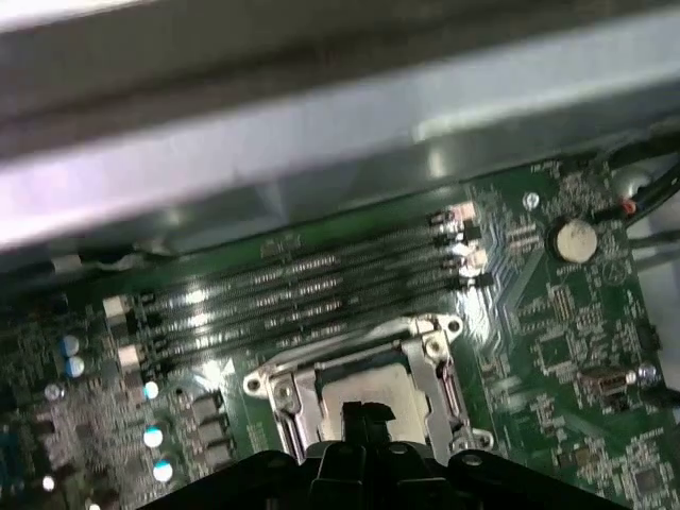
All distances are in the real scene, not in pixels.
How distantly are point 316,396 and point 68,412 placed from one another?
107 mm

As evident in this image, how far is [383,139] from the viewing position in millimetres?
41

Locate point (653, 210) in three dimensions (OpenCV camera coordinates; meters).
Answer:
(0.169, -0.026, 0.222)

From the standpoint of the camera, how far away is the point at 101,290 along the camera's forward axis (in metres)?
0.182

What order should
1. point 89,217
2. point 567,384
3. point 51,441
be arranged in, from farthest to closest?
point 567,384
point 51,441
point 89,217

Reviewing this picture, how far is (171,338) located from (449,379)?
123mm

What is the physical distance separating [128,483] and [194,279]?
0.307ft

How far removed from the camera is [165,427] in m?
0.182

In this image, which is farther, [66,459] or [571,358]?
[571,358]

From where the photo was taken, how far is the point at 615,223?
0.664 ft

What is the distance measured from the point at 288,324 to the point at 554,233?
0.130m

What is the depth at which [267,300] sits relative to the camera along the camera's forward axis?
0.186 meters

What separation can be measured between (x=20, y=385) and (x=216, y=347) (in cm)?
8.4

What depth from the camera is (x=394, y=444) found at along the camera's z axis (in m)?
0.122

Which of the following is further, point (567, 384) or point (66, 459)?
point (567, 384)

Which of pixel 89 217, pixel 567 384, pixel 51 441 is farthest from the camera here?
pixel 567 384

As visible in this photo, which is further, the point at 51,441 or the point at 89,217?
the point at 51,441

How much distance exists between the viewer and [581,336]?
200 millimetres

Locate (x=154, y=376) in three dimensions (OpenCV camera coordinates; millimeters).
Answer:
(-75, 48, 171)

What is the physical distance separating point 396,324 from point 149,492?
131 mm

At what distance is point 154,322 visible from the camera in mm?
177

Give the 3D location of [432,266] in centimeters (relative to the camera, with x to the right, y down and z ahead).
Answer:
(4.3, 0.3, 19.1)

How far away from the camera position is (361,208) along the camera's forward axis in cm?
18.9
